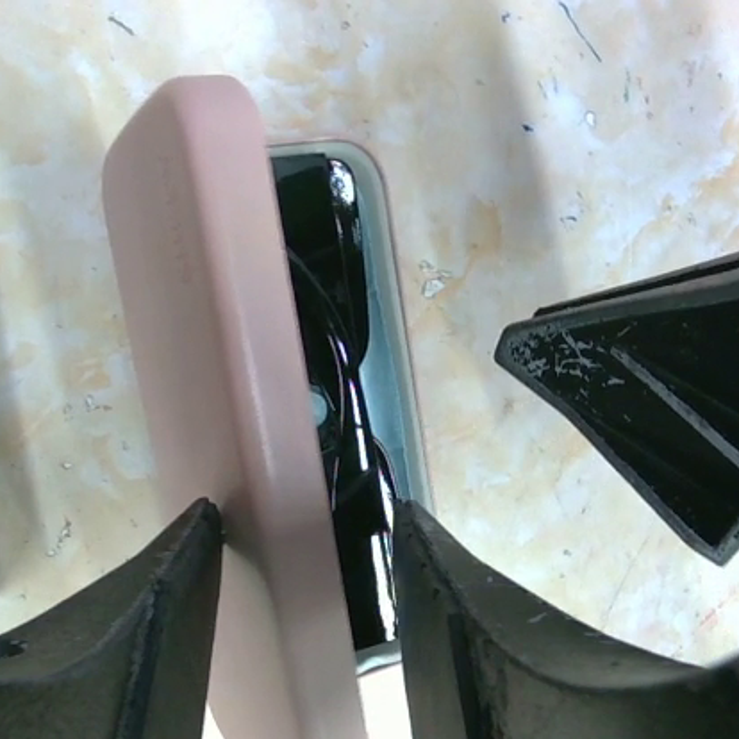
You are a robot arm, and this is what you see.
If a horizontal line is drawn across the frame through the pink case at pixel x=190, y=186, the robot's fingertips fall below it.
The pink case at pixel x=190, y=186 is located 0.071 metres from the end effector's fingertips.
